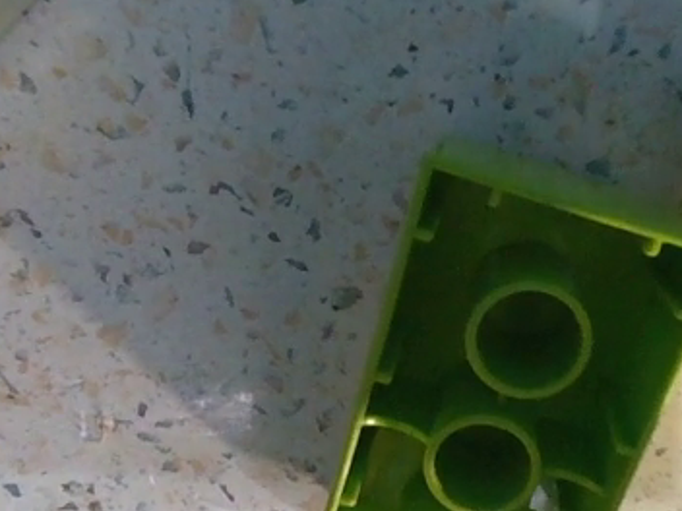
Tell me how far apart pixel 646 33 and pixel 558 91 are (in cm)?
1.2

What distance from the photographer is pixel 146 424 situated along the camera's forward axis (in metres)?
0.11

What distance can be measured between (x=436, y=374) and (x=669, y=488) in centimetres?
3.8

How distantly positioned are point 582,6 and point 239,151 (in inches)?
1.78

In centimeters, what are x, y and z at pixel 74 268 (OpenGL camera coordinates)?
(-3.6, -0.2, -10.9)

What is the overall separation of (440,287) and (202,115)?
0.121 feet

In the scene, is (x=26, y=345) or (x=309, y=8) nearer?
(x=309, y=8)

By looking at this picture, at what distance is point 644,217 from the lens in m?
0.08

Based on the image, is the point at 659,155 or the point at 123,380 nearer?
the point at 659,155

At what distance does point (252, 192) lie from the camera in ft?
0.33

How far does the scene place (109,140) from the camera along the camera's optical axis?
10.3 centimetres

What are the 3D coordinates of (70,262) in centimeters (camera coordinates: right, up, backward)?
(-3.6, -0.1, -10.9)

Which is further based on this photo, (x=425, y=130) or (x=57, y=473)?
(x=57, y=473)

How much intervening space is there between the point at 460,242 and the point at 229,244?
31 millimetres

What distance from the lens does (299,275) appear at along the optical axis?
0.338 feet

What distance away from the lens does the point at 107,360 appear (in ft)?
0.37

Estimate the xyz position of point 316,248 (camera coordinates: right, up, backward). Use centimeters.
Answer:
(-0.3, 0.1, -10.2)

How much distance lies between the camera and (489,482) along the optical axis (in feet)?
0.29

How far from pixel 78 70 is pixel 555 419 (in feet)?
0.24

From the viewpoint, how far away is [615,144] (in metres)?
0.09

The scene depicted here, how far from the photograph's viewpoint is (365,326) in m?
0.10
